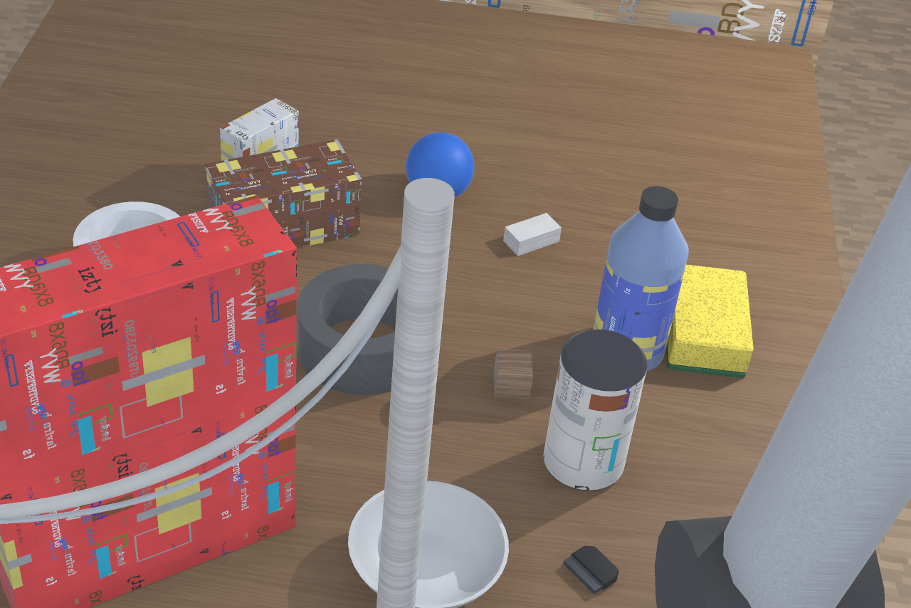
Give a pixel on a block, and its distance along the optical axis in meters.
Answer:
[532,234], 1.371 meters

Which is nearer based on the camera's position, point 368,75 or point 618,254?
point 618,254

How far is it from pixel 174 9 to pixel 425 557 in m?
0.819

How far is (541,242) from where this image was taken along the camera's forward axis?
54.32 inches

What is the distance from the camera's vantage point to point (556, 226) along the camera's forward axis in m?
1.383

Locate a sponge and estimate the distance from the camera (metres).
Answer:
(711,323), 1.269 metres

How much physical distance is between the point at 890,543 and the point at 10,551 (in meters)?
1.508

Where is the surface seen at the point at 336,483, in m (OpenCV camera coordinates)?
(-0.093, 0.142, 1.148)

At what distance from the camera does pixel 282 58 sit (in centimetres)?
159.2

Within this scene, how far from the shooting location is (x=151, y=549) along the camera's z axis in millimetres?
1039

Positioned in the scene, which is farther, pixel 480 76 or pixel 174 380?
pixel 480 76

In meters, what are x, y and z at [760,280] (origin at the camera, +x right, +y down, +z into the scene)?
(0.288, -0.023, 1.374)

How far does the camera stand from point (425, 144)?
1.388 meters

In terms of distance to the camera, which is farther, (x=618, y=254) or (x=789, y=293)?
(x=789, y=293)

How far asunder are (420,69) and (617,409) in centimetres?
62.4

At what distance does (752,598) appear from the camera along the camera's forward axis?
872mm

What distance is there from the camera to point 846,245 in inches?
104.39

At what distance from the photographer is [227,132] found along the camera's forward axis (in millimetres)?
1348

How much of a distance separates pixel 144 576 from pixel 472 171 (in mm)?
533
